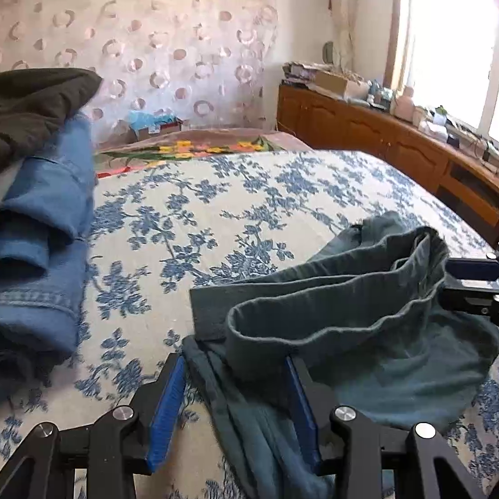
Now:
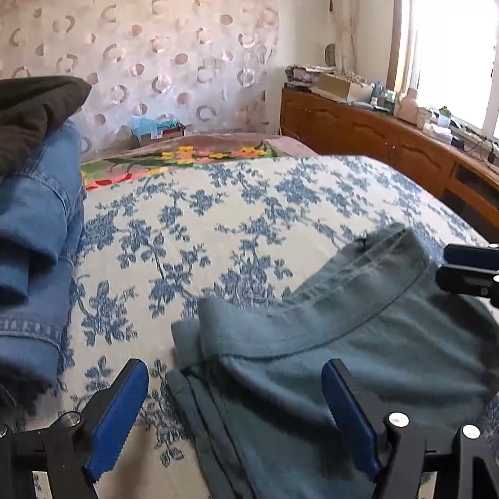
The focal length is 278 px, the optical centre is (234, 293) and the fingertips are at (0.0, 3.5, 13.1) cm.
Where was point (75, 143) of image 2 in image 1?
[88, 131]
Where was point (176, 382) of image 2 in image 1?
[189, 349]
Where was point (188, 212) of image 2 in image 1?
[194, 199]
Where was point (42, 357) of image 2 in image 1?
[62, 327]
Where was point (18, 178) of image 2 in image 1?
[38, 161]
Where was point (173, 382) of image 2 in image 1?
[186, 350]
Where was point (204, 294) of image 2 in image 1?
[212, 272]
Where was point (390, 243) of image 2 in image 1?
[384, 231]
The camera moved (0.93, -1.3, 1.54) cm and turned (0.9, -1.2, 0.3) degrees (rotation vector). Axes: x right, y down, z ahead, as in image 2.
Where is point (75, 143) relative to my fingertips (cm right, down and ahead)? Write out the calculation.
In image 1: (88, 131)
Lens distortion: too large to triangulate
Depth ≈ 20.5 cm
Right of the camera ≈ -15.2 cm
Down from the camera ≈ -14.4 cm
From the fingertips = (right, down, depth) - fingertips = (-15.2, -14.4, 20.5) - (0.0, 3.5, 13.1) = (-15.2, -17.9, 7.4) cm
Between the fingers? no
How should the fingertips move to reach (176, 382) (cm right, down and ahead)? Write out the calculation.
In image 1: (189, 349)
Lens distortion: too large to triangulate
Depth ≈ 14.0 cm
Right of the camera ≈ -3.0 cm
Down from the camera ≈ 4.7 cm
From the fingertips = (right, down, depth) - fingertips = (-3.0, 4.7, 14.0) - (0.0, 3.5, 13.1) = (-3.0, 1.2, 0.9) cm
Between the fingers? maybe
